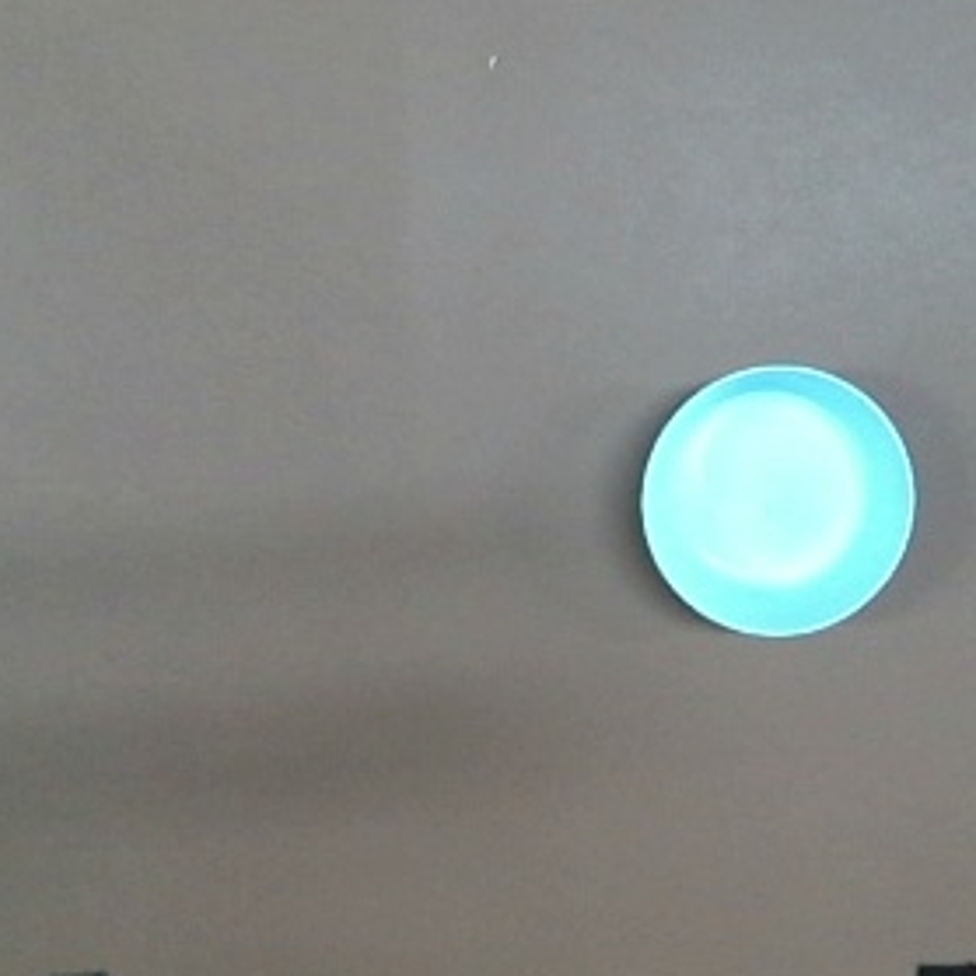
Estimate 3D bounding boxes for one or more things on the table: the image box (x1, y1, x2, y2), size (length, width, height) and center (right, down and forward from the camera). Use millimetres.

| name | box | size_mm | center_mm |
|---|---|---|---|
| light blue round lid | [644, 364, 917, 637] | [119, 117, 24] | [133, 6, 620] |

